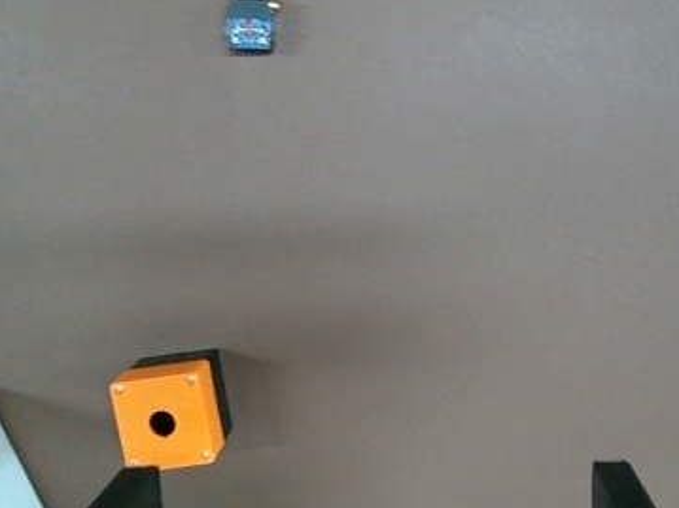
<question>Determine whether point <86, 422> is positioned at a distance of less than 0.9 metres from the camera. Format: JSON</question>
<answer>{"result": true}</answer>
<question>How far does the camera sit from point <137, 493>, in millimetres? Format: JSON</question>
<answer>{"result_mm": 146}</answer>
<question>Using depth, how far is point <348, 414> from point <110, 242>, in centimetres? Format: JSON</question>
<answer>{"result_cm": 25.7}</answer>
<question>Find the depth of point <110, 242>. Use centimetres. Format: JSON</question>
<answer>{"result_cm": 66.1}</answer>
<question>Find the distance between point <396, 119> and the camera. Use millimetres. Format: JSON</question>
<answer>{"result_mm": 611}</answer>
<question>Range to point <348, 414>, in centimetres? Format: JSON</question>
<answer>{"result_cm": 66.8}</answer>
